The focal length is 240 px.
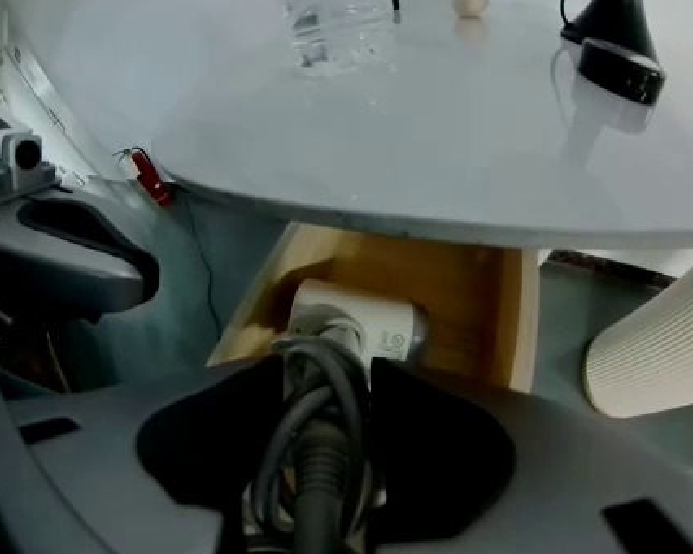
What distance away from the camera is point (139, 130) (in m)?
0.98

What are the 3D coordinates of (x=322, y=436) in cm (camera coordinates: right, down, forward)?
(-0.9, 6.5, 9.3)

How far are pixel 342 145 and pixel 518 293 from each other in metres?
0.17

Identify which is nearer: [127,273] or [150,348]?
[127,273]

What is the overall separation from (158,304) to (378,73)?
1364 millimetres

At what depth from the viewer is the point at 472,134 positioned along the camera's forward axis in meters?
0.06

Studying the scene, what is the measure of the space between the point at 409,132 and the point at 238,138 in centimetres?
7.3

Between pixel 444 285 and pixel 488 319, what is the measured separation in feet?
0.20

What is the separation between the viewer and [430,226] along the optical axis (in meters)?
0.05

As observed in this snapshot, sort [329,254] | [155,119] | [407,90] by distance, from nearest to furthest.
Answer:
[407,90] → [329,254] → [155,119]

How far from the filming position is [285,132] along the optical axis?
3.31 inches

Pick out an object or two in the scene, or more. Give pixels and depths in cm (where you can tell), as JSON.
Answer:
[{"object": "open drawer", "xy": [477, 291], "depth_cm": 26.1}, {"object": "hair dryer", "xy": [363, 315]}, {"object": "grey cord", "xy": [300, 480]}]

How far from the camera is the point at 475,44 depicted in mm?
109

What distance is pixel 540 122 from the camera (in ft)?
0.20

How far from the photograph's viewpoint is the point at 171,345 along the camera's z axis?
93.2cm

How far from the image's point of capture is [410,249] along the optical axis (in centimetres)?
30.5

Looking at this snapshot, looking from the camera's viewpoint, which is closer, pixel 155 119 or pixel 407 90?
pixel 407 90

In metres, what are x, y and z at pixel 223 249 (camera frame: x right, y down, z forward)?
(-0.610, -0.126, 1.134)
